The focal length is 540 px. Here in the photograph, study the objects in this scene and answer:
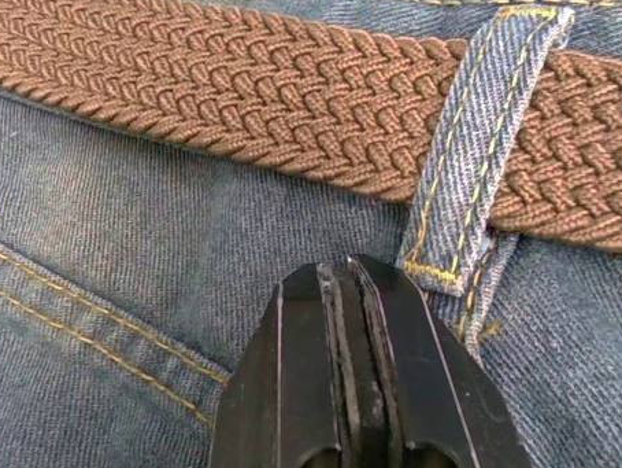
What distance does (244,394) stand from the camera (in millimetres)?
63

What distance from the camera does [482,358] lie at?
91 mm

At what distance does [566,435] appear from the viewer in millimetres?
84

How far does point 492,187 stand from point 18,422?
0.331 ft

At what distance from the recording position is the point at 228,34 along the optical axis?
11.1 cm

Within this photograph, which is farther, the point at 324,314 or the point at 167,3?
the point at 167,3

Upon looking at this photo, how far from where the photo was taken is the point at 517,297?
0.298 feet

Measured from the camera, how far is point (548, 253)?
9.2cm

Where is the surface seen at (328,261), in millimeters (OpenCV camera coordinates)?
(3, 5, 100)

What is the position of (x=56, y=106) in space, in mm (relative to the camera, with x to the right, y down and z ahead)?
(-56, -28, 118)

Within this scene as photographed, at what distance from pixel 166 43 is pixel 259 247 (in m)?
0.05

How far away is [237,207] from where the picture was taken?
109 mm

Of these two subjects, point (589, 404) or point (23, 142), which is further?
point (23, 142)

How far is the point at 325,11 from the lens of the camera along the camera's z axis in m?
0.12

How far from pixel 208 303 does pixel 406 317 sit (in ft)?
0.15

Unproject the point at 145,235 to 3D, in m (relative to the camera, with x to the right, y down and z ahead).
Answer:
(-0.035, 0.000, 0.113)

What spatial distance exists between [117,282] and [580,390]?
0.09 meters

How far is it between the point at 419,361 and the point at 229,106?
0.07 m

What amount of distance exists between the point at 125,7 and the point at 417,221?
83 mm

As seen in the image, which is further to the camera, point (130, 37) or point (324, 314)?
point (130, 37)

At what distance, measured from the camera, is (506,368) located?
0.292 feet
